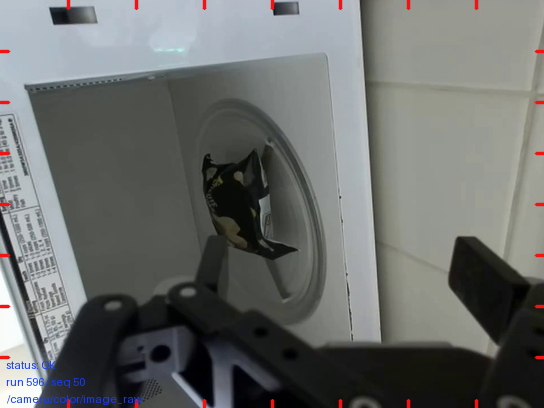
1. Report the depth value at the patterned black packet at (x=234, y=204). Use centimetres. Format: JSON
{"result_cm": 44}
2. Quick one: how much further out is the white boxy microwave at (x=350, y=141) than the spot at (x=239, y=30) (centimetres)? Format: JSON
{"result_cm": 8}
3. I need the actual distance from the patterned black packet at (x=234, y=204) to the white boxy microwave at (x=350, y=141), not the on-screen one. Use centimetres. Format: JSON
{"result_cm": 14}
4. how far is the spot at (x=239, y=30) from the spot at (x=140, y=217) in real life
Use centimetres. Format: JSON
{"result_cm": 41}
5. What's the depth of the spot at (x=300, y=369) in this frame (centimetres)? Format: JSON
{"result_cm": 8}
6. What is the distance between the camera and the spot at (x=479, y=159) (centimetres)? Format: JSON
{"result_cm": 32}
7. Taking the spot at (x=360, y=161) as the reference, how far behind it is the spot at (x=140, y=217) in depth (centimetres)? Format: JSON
{"result_cm": 26}
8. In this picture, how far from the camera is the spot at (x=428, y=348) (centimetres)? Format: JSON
{"result_cm": 10}
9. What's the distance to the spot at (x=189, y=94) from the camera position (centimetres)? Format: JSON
{"result_cm": 57}
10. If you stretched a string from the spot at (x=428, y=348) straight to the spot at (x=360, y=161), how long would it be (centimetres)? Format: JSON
{"result_cm": 29}
